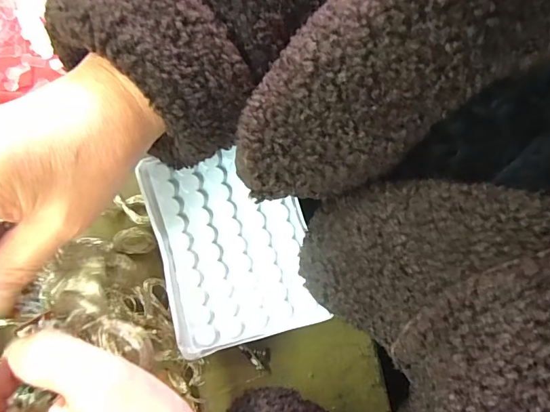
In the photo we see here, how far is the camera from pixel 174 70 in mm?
181

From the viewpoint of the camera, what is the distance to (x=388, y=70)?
15.5 cm

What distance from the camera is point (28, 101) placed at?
0.185m

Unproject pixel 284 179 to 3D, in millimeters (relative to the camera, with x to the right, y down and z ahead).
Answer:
(4, -12, 200)

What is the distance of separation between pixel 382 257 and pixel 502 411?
2.80 inches

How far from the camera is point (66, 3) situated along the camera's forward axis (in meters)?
0.183

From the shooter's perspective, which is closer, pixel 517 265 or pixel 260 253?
pixel 517 265

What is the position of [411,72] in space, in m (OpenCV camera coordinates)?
(0.048, -0.047, 0.153)

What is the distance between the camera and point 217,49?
0.623 ft

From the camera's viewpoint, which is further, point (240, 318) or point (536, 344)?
point (240, 318)

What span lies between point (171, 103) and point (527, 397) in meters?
0.169

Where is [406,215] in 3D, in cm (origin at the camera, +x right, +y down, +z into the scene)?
(5.5, 0.4, 18.2)

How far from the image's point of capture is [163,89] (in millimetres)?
182

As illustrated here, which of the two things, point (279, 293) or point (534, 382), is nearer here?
point (534, 382)

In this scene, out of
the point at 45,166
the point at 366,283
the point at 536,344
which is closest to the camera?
the point at 536,344

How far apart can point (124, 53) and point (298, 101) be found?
7.5cm

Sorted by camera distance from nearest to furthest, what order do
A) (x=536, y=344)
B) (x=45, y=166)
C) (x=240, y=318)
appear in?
(x=536, y=344) → (x=45, y=166) → (x=240, y=318)

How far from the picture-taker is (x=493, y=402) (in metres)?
0.141

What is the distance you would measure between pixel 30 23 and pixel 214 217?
205 mm

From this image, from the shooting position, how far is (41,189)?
166 mm

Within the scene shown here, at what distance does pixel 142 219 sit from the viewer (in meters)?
0.288

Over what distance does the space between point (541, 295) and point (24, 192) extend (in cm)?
18.3

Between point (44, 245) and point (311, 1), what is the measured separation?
178 mm
